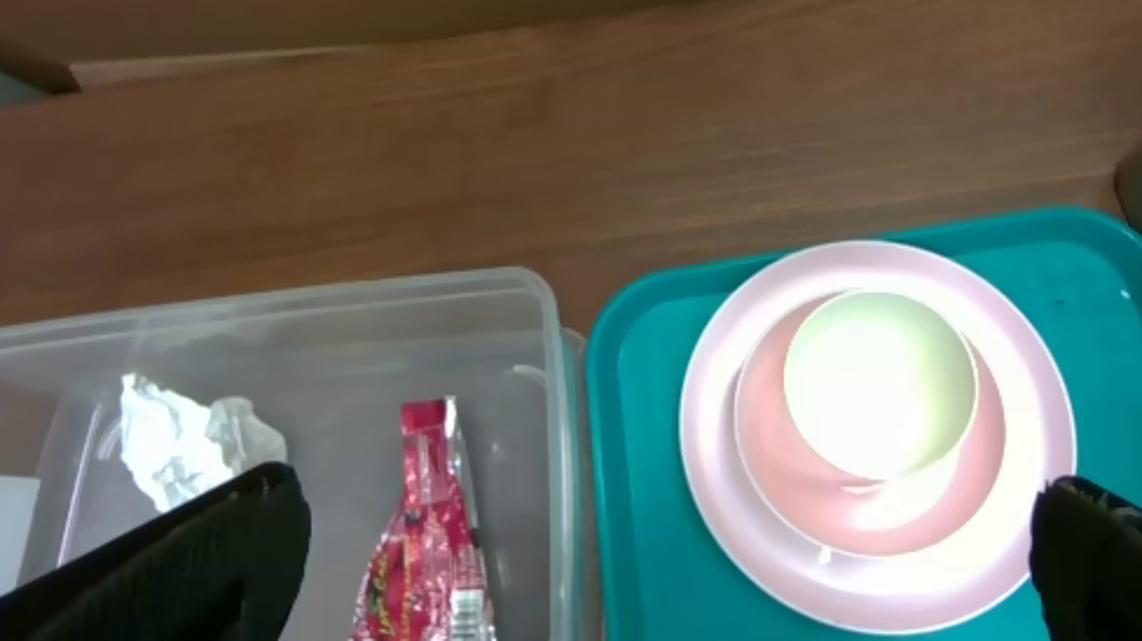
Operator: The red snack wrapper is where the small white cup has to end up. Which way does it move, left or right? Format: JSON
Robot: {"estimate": "left"}
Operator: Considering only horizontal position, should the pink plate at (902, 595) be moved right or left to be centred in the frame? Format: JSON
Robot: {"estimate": "left"}
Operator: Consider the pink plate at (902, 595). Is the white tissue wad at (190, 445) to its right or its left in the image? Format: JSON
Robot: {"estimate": "left"}
